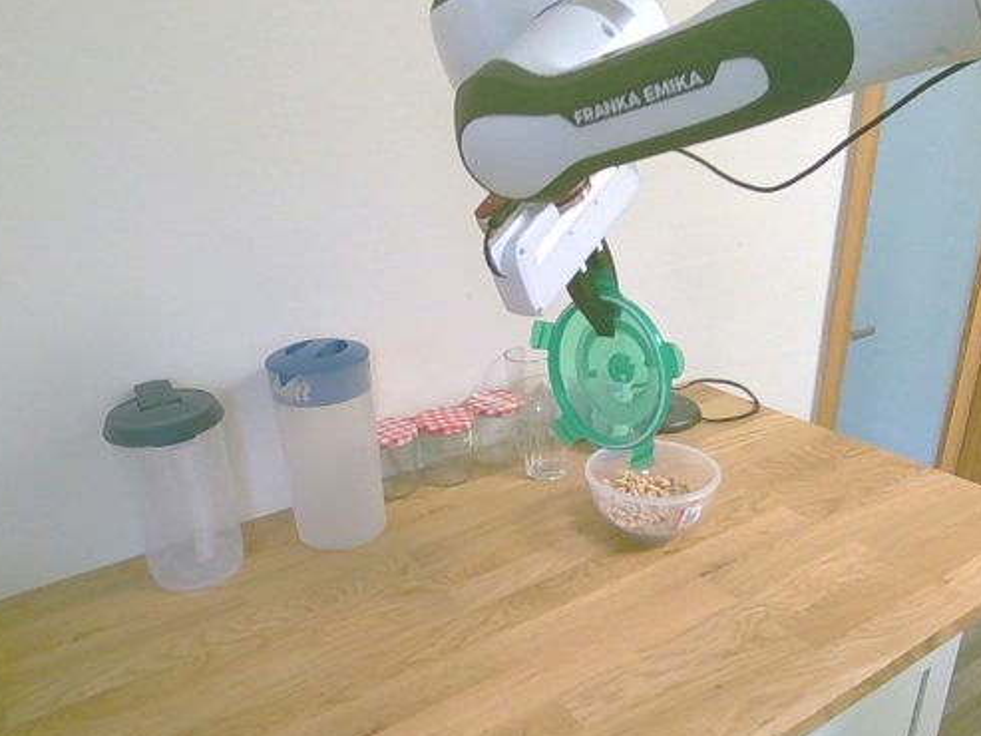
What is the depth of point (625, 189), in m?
0.74
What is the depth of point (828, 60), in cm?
38.6
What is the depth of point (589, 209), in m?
0.71
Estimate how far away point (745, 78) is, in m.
0.41
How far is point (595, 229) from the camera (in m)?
0.72
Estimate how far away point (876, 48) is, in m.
0.38
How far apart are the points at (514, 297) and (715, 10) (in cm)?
30.8
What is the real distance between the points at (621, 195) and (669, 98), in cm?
31.3
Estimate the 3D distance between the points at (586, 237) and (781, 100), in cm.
31.4
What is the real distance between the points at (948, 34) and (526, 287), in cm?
35.4
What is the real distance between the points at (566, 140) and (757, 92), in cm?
11.8
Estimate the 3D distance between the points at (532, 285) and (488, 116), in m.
0.20
